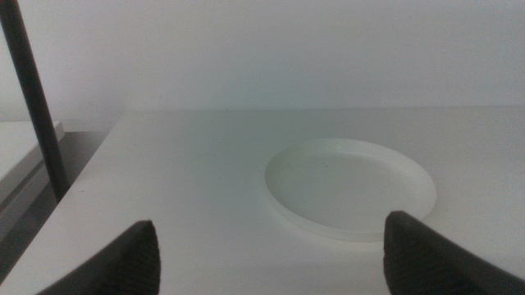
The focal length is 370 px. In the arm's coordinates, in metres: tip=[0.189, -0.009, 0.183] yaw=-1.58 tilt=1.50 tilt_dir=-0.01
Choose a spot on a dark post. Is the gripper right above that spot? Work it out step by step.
Dark post: at (13, 27)
Going straight down, the gripper lands: below the image
Offset right in the image ~ -0.241 m
Offset up in the image ~ 0.280 m
Image right, in the arm's axes = (cos(yaw), sin(yaw)) = (cos(-1.58), sin(-1.58)) = (-0.009, -1.000)
Image up, in the arm's axes = (-sin(yaw), cos(yaw)) = (1.000, -0.009)
Move = offset right * image right + offset up * image up = -0.241 * (-0.009, -1.000) + 0.280 * (1.000, -0.009) = (0.282, 0.238) m
Goal = tip + move = (0.189, -0.009) + (0.282, 0.238) = (0.471, 0.229) m
Length of the move = sqrt(0.282**2 + 0.238**2) = 0.369 m
Lined up (within 0.02 m)? 0.369 >= 0.02, so no
